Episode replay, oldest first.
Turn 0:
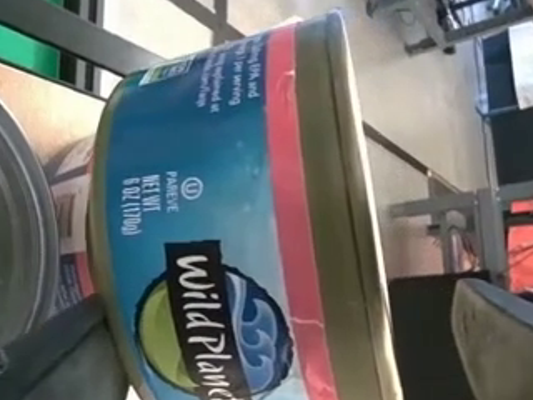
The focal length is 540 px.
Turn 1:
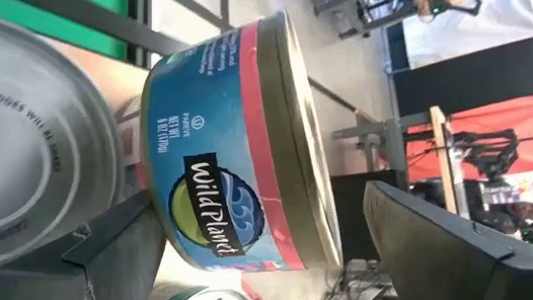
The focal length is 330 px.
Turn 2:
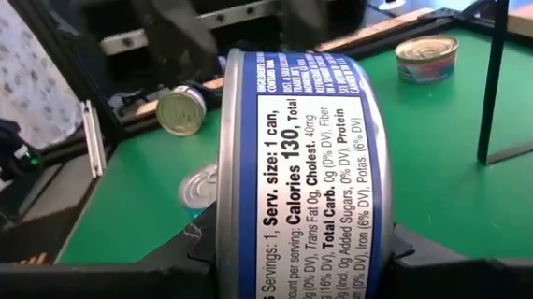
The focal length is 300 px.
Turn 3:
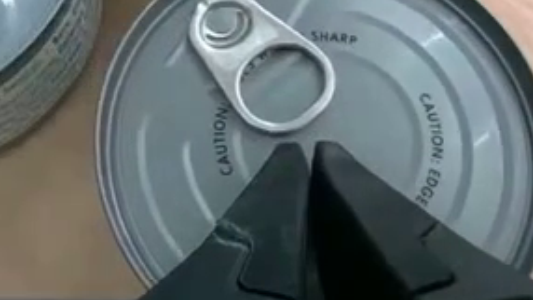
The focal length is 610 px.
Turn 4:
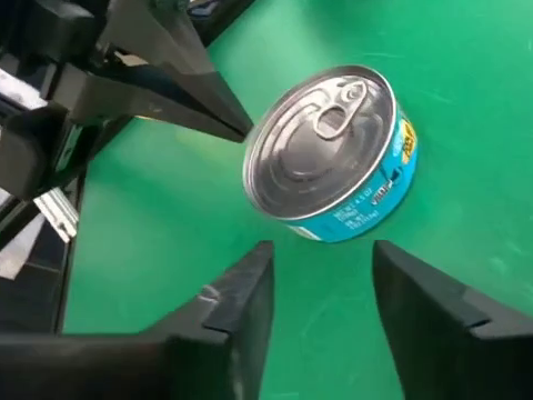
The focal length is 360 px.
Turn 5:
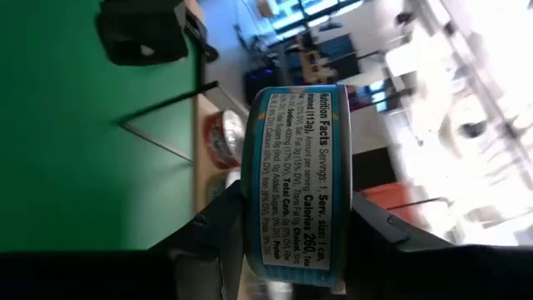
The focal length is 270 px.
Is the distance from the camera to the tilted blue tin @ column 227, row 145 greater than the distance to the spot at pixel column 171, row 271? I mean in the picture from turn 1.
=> No.
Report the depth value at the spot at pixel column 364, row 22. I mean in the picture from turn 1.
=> Approximately 3.546 meters.
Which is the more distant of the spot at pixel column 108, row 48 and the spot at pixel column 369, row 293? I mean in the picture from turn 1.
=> That's the spot at pixel column 369, row 293.
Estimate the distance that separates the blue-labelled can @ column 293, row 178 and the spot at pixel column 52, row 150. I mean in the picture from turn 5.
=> Around 0.345 meters, point to point.
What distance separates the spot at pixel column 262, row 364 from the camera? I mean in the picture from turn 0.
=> The depth is 0.088 meters.
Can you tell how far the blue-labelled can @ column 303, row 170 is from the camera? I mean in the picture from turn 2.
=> 0.056 meters.
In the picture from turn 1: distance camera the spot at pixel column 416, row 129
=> The camera is 2.824 meters from the spot at pixel column 416, row 129.
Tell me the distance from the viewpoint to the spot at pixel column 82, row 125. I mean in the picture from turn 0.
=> Its depth is about 0.175 meters.
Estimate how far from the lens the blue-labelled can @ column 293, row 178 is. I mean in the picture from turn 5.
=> Looks like 0.082 meters.
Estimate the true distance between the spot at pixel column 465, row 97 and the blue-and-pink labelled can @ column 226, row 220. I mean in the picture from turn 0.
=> 4.712 meters
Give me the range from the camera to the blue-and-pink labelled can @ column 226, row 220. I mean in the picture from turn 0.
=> Its depth is about 0.084 meters.
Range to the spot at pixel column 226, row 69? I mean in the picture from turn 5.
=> Looks like 2.799 meters.
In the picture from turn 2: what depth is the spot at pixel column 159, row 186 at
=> Approximately 0.453 meters.
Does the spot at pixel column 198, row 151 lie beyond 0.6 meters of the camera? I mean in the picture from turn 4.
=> No.
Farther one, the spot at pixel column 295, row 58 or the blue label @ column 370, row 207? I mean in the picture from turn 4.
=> The spot at pixel column 295, row 58 is deeper.
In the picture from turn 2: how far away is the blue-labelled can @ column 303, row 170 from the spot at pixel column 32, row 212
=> I'd say 2.688 meters.
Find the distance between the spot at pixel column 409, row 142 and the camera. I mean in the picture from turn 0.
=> It's about 3.251 meters away.
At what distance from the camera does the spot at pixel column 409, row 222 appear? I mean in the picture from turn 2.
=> Estimated at 0.279 meters.
